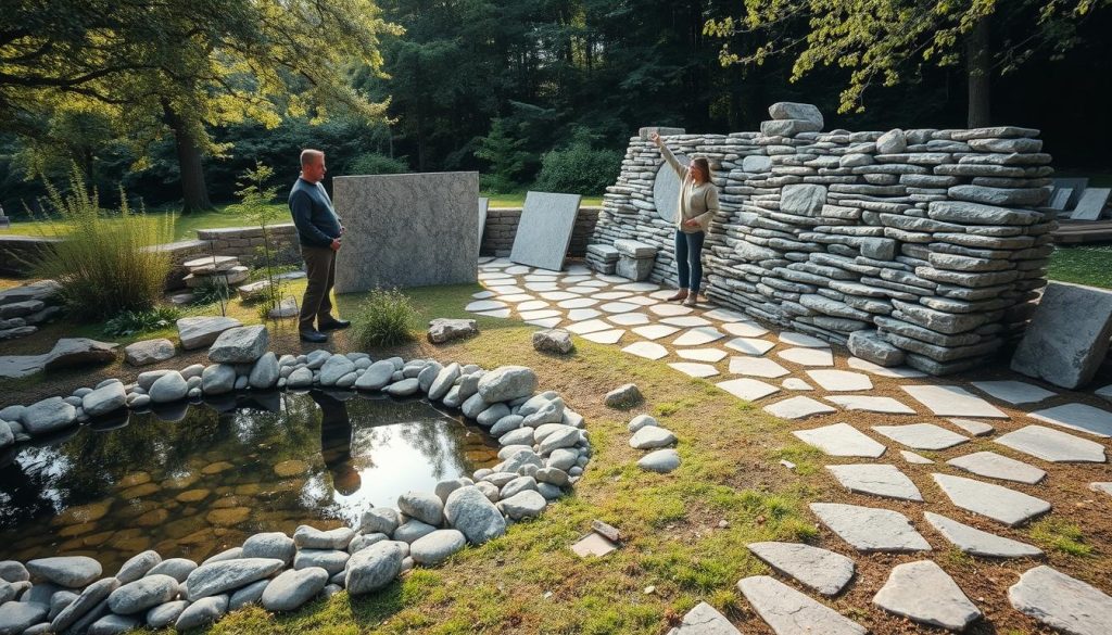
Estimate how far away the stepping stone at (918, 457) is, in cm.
305.1
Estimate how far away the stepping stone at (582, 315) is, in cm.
606.2
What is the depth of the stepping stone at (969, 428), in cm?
338.7
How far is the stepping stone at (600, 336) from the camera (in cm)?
532.0
